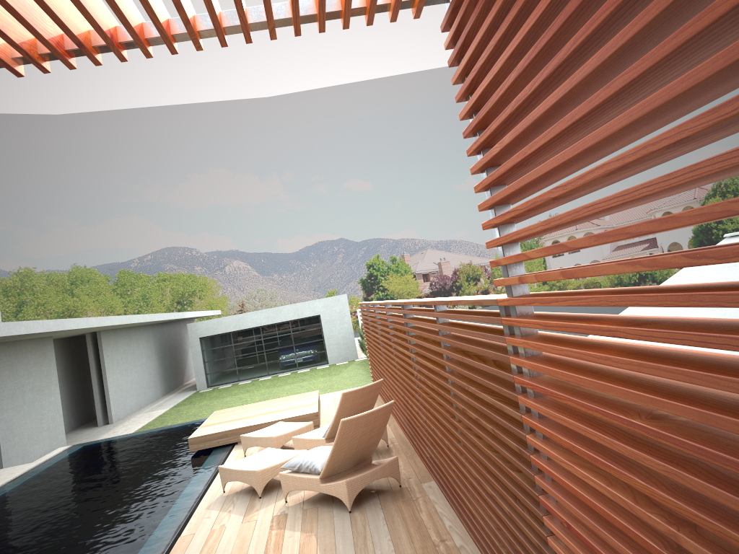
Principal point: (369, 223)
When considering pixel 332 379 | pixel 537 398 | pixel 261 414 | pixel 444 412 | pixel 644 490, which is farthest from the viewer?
pixel 332 379

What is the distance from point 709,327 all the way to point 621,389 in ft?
1.43

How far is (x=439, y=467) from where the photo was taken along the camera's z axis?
5641 millimetres

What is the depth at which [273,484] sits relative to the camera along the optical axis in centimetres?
709

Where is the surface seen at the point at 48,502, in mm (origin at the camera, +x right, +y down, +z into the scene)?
(-4182, 3638, 8314)

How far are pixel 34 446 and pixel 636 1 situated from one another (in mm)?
16904

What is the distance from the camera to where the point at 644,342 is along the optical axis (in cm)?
1181

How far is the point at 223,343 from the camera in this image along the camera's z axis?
26843 mm

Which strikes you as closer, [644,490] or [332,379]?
[644,490]

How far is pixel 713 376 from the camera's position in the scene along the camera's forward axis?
4.34 feet

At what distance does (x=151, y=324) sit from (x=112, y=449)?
1575 centimetres

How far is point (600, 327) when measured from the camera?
1.82 metres

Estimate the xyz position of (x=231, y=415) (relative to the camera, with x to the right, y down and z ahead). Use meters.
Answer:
(-2.42, 3.37, 11.16)

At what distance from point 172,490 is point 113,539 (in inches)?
58.7

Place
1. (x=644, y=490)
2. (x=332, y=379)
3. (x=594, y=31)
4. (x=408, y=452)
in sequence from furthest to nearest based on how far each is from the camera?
(x=332, y=379) > (x=408, y=452) > (x=644, y=490) > (x=594, y=31)

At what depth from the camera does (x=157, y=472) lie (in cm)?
891

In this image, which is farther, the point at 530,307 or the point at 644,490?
the point at 530,307

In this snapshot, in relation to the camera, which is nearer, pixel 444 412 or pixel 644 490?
pixel 644 490

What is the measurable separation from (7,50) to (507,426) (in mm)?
2784

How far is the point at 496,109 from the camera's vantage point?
249 cm

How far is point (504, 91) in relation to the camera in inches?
89.5

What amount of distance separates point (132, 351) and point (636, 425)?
955 inches

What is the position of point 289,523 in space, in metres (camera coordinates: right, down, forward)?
(-0.71, 2.68, 5.70)
